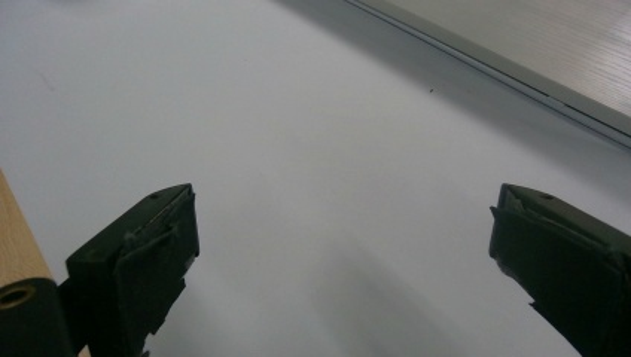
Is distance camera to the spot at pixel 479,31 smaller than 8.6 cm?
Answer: No
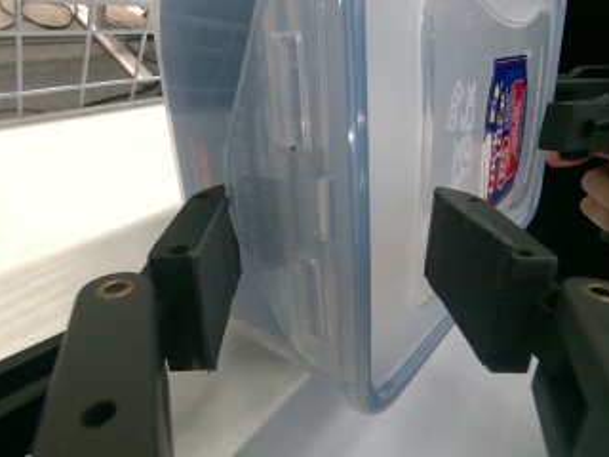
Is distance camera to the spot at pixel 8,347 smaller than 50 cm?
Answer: Yes
